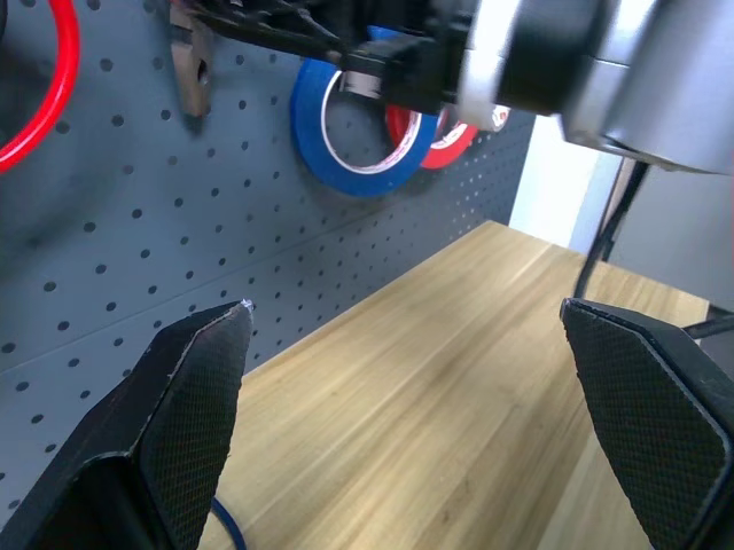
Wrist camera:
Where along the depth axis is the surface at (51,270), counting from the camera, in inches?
Approximately 9.3 in
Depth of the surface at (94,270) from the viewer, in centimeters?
Approximately 25.4 cm
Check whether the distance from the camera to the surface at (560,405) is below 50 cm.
Yes
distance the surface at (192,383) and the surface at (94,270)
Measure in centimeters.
Approximately 22.3 cm
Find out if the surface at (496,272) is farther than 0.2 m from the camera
Yes
